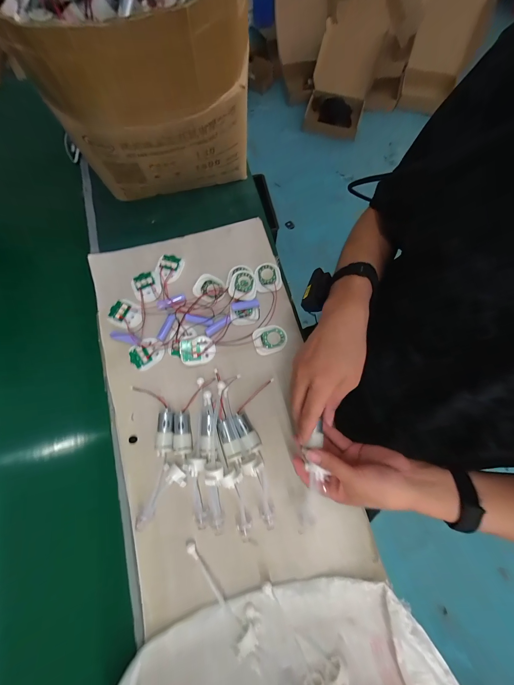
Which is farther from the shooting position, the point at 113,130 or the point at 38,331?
the point at 38,331

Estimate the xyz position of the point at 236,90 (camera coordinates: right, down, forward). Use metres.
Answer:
(-0.029, -0.360, 0.372)

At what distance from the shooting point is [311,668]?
342 millimetres

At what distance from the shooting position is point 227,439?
392mm

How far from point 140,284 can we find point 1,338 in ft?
1.658

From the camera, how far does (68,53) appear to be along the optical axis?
0.260 meters

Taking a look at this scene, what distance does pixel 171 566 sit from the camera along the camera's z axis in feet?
1.184

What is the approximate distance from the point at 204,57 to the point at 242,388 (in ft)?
1.395

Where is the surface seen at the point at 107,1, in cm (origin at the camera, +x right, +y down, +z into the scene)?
(-18.0, -41.0, 31.4)

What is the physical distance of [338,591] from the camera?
0.349m

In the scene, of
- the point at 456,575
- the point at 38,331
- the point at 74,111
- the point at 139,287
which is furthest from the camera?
the point at 456,575

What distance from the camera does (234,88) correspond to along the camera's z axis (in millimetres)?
367

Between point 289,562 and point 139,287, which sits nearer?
point 289,562

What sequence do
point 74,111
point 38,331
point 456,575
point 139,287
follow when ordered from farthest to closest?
point 456,575 → point 38,331 → point 139,287 → point 74,111

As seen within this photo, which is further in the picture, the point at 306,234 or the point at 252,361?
the point at 306,234

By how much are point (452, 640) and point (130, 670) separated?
1.339 metres

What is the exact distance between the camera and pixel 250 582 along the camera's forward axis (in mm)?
363

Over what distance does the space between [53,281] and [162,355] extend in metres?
0.536

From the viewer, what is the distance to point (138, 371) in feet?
1.437

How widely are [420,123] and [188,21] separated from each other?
211.8 cm

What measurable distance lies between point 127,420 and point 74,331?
54.9 centimetres

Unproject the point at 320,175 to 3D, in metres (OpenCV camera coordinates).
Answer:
(0.383, -1.002, 1.560)

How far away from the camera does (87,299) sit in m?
0.809
